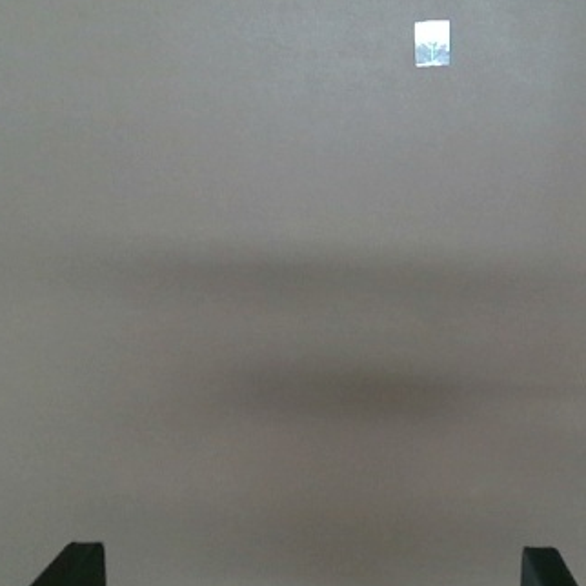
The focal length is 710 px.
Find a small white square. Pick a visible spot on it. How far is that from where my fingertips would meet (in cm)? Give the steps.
Where the fingertips would meet: pixel (316, 560), depth: about 16.4 cm
Small white square: pixel (434, 31), depth: about 49.7 cm
Forward = object depth - fingertip depth = 49.7 - 16.4 = 33.3 cm
Right of the fingertips: about 6.2 cm
Down from the fingertips: about -24.7 cm
Total distance = sqrt(forward^2 + right^2 + down^2) = sqrt(33.3^2 + 6.2^2 + (-24.7)^2) = 41.9 cm
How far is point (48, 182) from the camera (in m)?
0.529
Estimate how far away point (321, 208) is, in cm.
52.8
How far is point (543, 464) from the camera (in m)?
0.572
